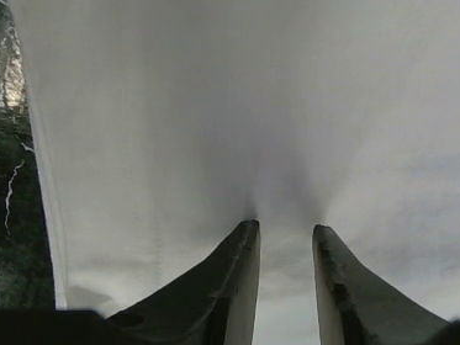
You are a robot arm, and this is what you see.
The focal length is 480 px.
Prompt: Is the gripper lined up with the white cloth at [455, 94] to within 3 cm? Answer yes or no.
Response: no

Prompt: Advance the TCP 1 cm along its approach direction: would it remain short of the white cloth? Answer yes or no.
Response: yes

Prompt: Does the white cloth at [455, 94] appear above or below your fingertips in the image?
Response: above

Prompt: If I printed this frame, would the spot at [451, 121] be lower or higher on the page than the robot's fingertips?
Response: higher

